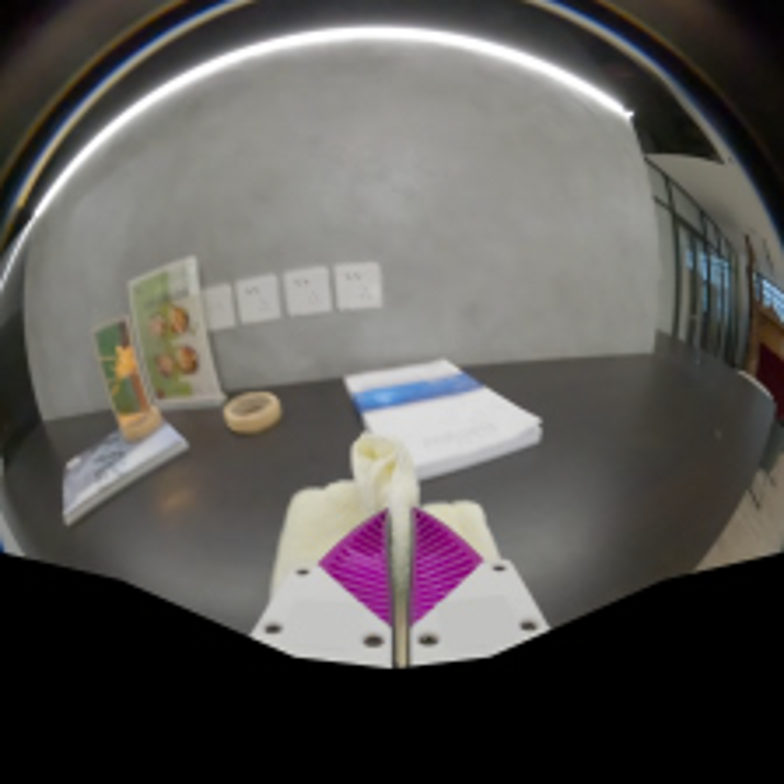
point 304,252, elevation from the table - 27.0cm.
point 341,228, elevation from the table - 31.1cm.
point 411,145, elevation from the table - 49.7cm.
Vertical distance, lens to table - 23.1cm.
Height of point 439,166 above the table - 44.4cm.
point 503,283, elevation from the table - 18.3cm.
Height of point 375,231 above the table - 29.9cm.
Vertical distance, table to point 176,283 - 26.6cm.
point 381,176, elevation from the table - 42.0cm.
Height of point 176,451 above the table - 0.0cm.
